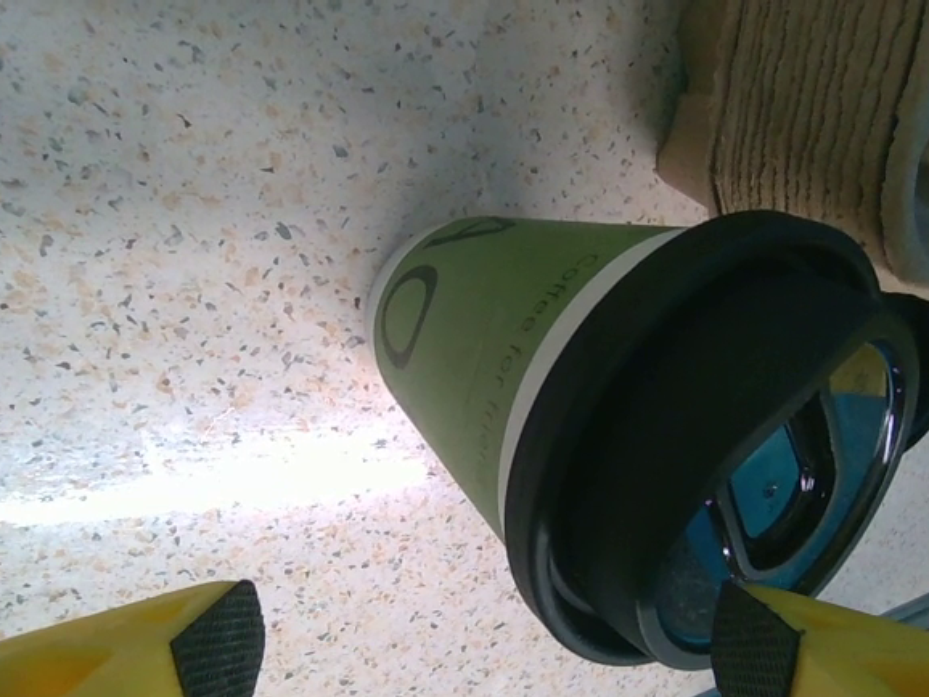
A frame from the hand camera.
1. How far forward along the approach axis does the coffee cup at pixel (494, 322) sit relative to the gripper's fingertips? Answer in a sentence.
The axial distance from the jaws to the coffee cup at pixel (494, 322) is 0.043 metres.
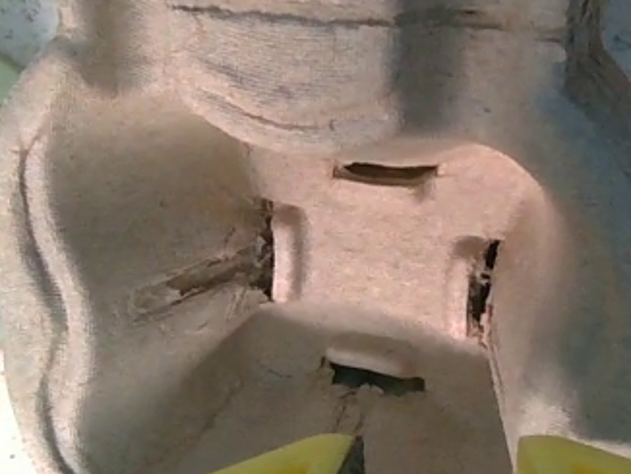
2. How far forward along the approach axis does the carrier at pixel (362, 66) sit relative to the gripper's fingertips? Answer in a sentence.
The axial distance from the jaws to the carrier at pixel (362, 66) is 0.022 metres.
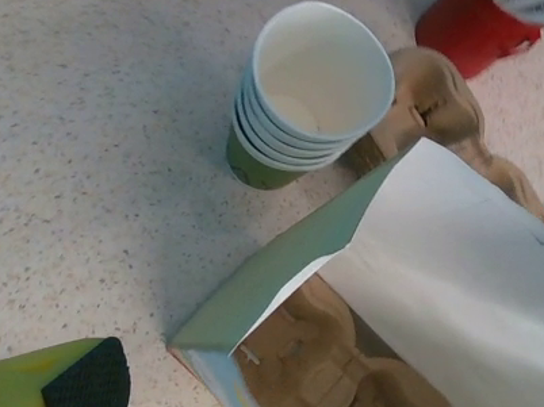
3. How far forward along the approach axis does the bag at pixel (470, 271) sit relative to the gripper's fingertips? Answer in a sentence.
The axial distance from the jaws to the bag at pixel (470, 271) is 0.146 metres.
